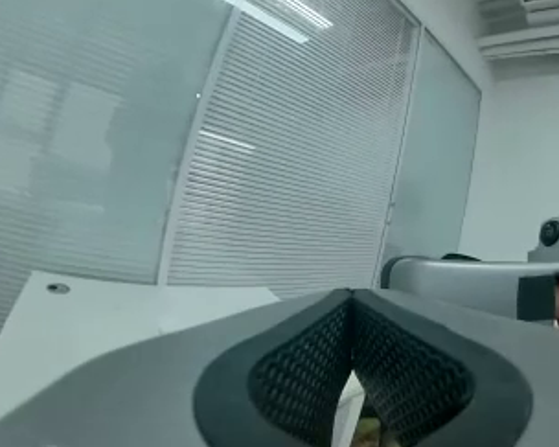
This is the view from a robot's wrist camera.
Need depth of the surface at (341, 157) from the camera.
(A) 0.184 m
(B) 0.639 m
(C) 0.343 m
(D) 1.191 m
(D) 1.191 m
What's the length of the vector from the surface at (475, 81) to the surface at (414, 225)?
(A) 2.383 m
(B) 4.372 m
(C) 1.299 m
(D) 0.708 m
(C) 1.299 m
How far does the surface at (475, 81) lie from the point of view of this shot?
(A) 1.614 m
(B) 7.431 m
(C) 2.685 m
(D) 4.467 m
(A) 1.614 m
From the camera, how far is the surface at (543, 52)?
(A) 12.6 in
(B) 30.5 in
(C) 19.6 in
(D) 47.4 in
(D) 47.4 in
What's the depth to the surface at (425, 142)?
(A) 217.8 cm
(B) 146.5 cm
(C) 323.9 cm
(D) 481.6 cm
(B) 146.5 cm
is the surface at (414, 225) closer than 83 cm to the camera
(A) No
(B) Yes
(A) No
